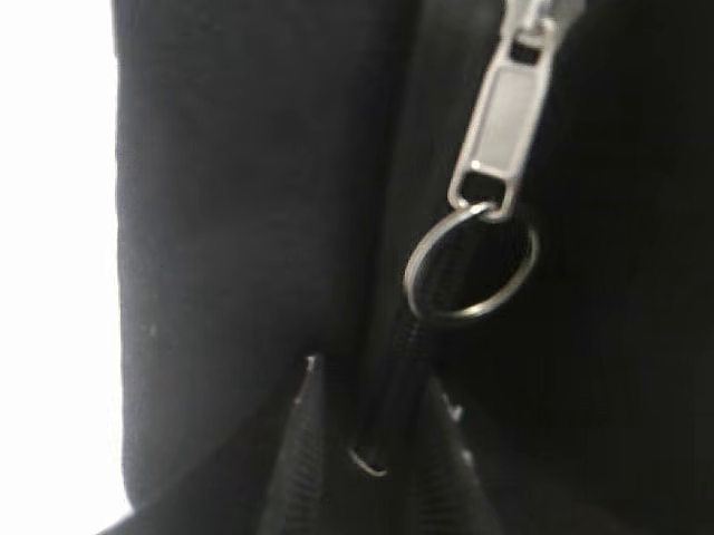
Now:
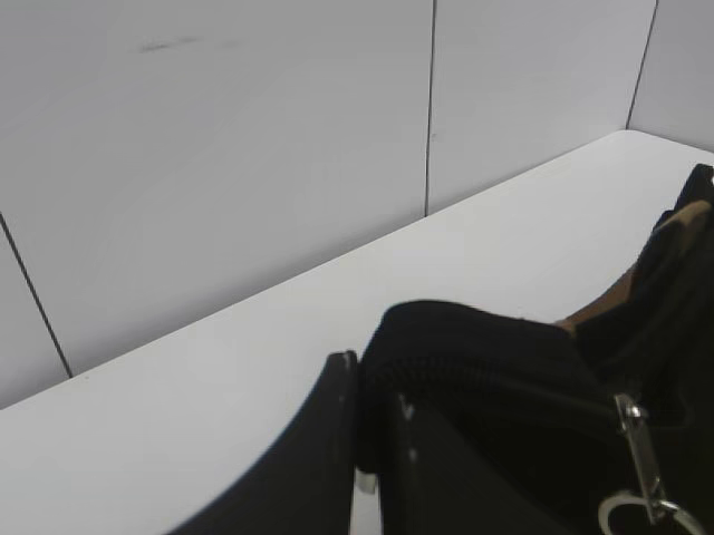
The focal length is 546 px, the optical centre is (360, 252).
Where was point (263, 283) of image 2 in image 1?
out of view
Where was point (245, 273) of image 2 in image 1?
out of view
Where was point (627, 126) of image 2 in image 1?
out of view
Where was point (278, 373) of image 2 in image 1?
out of view
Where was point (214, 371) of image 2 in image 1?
out of view
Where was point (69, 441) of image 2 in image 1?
out of view
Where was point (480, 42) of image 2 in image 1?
out of view
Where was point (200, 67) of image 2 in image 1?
out of view
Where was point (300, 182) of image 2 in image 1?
out of view
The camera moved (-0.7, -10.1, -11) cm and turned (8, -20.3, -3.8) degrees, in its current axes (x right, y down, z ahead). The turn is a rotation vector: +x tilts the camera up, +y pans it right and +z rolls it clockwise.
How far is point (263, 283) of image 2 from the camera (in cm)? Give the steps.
Match in image 1: out of view, so can't triangulate
Depth ≈ 50.2 cm
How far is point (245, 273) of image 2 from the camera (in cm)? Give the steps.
Match in image 1: out of view, so can't triangulate
Depth ≈ 48.9 cm
